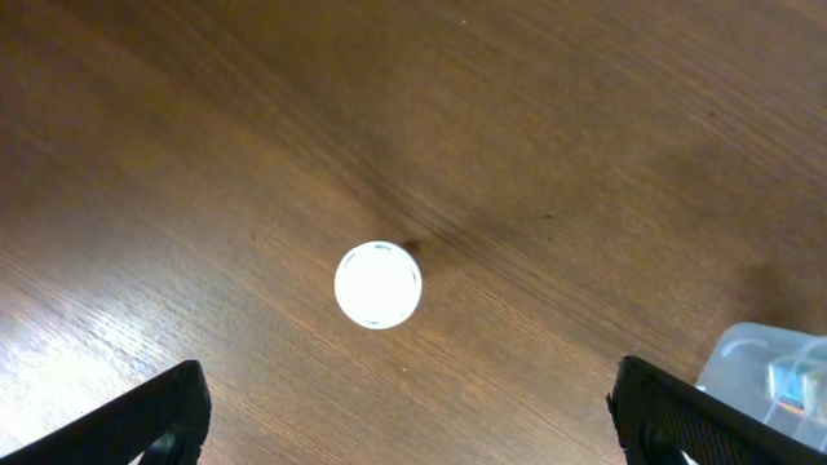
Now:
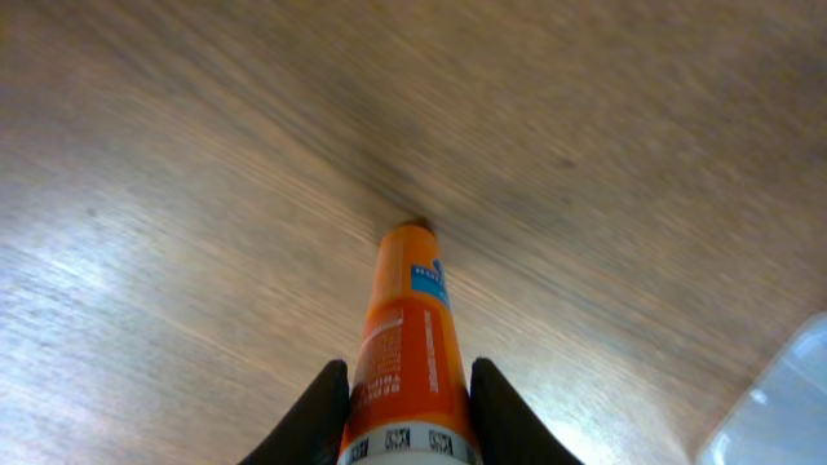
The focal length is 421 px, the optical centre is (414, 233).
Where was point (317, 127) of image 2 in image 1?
[397, 191]
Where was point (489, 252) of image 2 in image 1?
[501, 273]
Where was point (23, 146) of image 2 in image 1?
[223, 197]
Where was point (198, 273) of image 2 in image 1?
[311, 280]
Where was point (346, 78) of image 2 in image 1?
[417, 165]
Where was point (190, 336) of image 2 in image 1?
[298, 326]
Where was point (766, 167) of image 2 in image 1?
[675, 223]
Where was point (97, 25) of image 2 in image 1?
[281, 134]
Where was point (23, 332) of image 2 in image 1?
[189, 318]
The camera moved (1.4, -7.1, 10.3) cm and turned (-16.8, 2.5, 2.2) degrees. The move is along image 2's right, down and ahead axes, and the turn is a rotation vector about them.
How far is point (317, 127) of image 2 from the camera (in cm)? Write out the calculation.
Match in image 1: (397, 191)
Lens distortion: small
Without the rotation = (397, 191) rotated by (16.8, -2.5, -2.2) degrees = (372, 59)
Parallax in y = 59 - 127 = -68 px
Pixels from centre = 59 - 233 = -174 px
Depth = (focal length * move down - pixels from centre * move ahead) / parallax = (421 * (-7.1) - (-174) * 10.3) / (-68) = (-2989.1 - (-1792.2)) / (-68) = -1196.9 / (-68) = 17.6 cm
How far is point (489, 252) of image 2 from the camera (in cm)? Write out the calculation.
Match in image 1: (501, 273)
Lens distortion: small
Without the rotation = (501, 273) rotated by (16.8, -2.5, -2.2) degrees = (482, 145)
Parallax in y = 145 - 252 = -107 px
Pixels from centre = 145 - 233 = -88 px
Depth = (focal length * move down - pixels from centre * move ahead) / parallax = (421 * (-7.1) - (-88) * 10.3) / (-107) = (-2989.1 - (-906.4)) / (-107) = -2082.7 / (-107) = 19.5 cm
